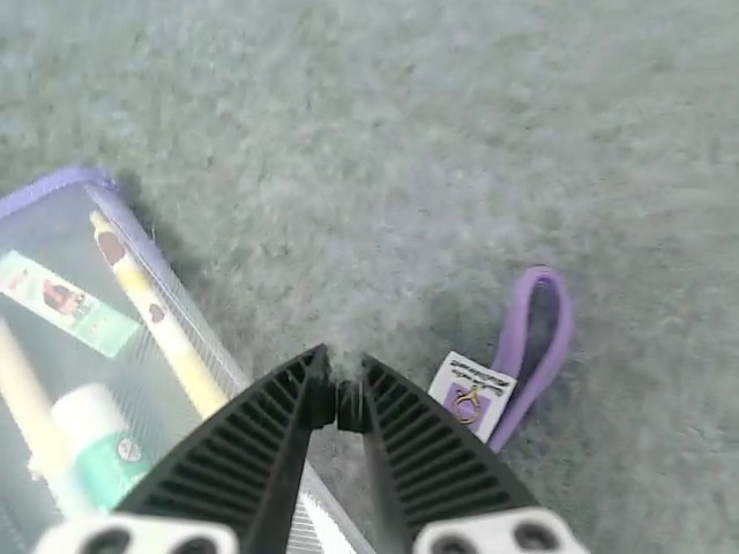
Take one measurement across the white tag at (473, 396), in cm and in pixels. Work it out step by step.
True size ≈ 2.9 cm
Edges: (434, 377), (501, 411)
Size in pixels = √((501 - 434)² + (411 - 377)²) = 75 px
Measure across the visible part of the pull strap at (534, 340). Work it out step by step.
True size ≈ 7.8 cm
Edges: (506, 441), (554, 271)
Size in pixels = √((554 - 506)² + (441 - 271)²) = 177 px
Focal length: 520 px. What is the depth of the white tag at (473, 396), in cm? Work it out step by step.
Distance from the camera = focal length · true size / size in pixels = 520 · 2.9 / 75 = 20.1 cm
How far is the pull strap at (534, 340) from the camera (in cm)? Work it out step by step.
Distance from the camera = focal length · true size / size in pixels = 520 · 7.8 / 177 = 22.9 cm
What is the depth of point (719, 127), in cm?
27.5
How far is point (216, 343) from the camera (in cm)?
21.3
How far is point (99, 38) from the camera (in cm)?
27.6
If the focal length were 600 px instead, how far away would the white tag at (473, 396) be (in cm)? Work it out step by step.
Distance from the camera = focal length · true size / size in pixels = 600 · 2.9 / 75 = 23.2 cm
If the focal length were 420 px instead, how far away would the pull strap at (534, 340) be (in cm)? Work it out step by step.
Distance from the camera = focal length · true size / size in pixels = 420 · 7.8 / 177 = 18.5 cm
